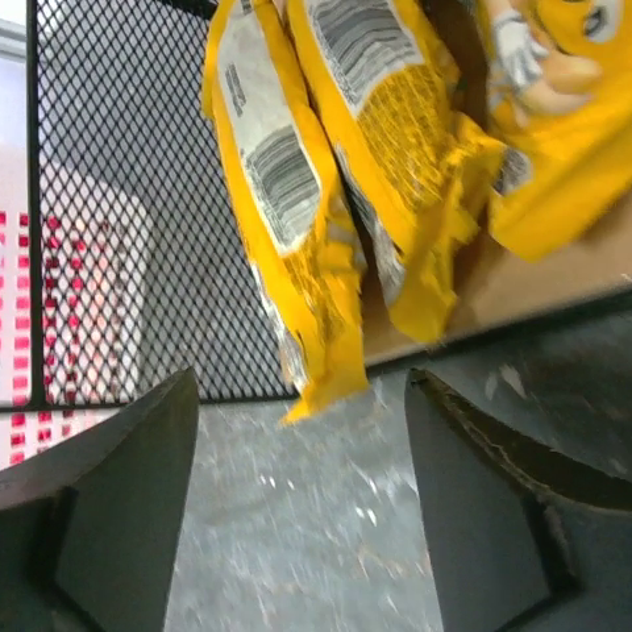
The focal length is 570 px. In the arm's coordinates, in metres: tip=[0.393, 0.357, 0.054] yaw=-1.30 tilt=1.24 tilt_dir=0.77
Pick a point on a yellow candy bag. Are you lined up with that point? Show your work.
Yellow candy bag: at (275, 157)
Where the gripper would land if it went straight down: (332, 381)
Gap right in the picture ~ -0.005 m
Gap up in the picture ~ 0.062 m
Picture right, in the arm's axes = (cos(yaw), sin(yaw)) = (cos(-1.30), sin(-1.30)) = (0.267, -0.964)
Picture up, in the arm's axes = (-sin(yaw), cos(yaw)) = (0.964, 0.267)
Move = gap right * picture right + gap up * picture up = -0.005 * (0.267, -0.964) + 0.062 * (0.964, 0.267) = (0.058, 0.021) m
Goal = tip + move = (0.393, 0.357) + (0.058, 0.021) = (0.451, 0.378) m
Length of the move = sqrt(0.058**2 + 0.021**2) = 0.062 m
Lined up (within 0.02 m)? 0.062 >= 0.02, so no
